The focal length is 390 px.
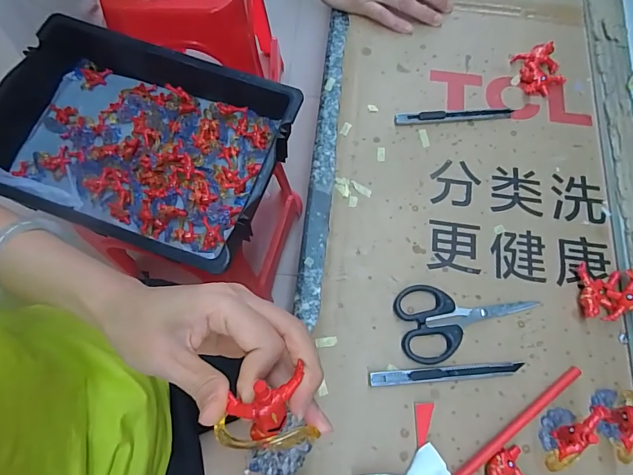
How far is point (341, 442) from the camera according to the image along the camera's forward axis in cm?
31.7

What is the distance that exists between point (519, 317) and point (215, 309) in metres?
0.278

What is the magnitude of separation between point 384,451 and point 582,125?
0.386m

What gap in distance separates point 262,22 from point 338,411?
3.891 feet

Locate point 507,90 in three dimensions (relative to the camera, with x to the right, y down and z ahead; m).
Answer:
(0.209, -0.161, 0.428)

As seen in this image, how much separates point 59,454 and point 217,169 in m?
0.451

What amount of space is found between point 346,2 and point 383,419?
0.443 m

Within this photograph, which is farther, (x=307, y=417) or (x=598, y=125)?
(x=598, y=125)

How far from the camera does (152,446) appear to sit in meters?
0.372

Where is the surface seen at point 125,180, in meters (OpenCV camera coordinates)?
(-0.317, -0.095, 0.652)

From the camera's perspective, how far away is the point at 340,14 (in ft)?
1.520

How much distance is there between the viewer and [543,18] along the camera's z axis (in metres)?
0.465

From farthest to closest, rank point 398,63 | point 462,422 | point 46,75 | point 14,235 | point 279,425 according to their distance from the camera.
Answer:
point 46,75, point 398,63, point 462,422, point 14,235, point 279,425

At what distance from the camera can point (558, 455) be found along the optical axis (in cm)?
28.6

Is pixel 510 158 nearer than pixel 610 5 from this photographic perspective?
Yes

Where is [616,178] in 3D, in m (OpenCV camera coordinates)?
(0.294, -0.058, 0.384)

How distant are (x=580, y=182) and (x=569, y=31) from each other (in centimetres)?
19.9

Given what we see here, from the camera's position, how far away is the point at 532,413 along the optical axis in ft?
1.062

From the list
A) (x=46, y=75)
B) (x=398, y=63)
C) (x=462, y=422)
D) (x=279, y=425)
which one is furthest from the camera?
(x=46, y=75)

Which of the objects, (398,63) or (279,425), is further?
(398,63)

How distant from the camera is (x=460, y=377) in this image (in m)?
0.332

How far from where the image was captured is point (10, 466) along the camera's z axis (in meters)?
0.244

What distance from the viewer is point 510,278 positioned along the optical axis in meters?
0.363
